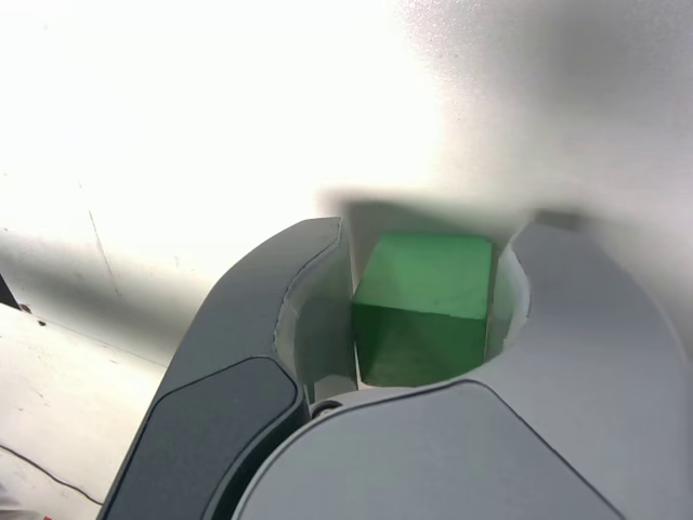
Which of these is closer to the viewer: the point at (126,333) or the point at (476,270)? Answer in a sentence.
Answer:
That would be the point at (476,270).
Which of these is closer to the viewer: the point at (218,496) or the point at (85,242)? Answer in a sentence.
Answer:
That would be the point at (218,496).
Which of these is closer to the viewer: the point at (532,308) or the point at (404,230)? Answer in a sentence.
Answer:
That would be the point at (532,308).
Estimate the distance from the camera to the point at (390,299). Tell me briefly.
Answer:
0.119 m from the camera.
